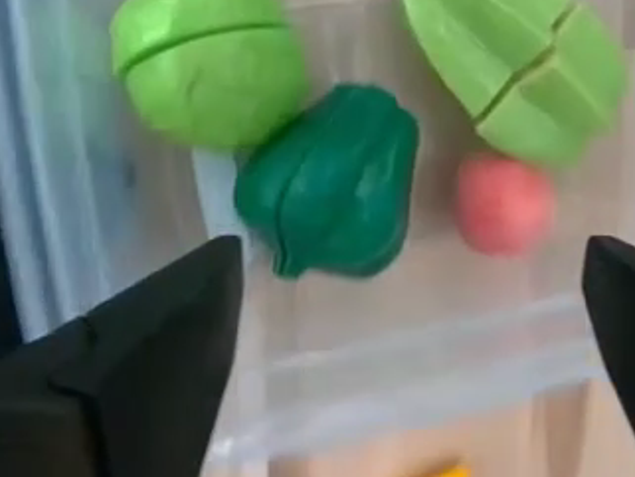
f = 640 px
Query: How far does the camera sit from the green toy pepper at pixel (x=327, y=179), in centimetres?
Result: Roughly 16.7 cm
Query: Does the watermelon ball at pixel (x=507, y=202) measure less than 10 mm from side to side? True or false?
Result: False
